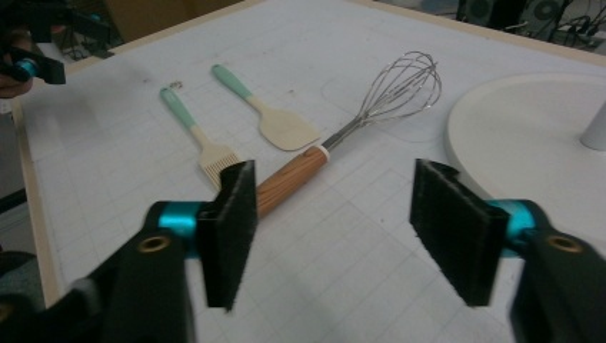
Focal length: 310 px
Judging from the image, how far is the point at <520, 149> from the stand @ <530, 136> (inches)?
Around 0.8 inches.
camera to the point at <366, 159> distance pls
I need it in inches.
Around 10.4 inches.
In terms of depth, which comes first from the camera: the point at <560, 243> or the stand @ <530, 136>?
The point at <560, 243>.
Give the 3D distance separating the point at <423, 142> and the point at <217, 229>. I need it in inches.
Around 9.4 inches.
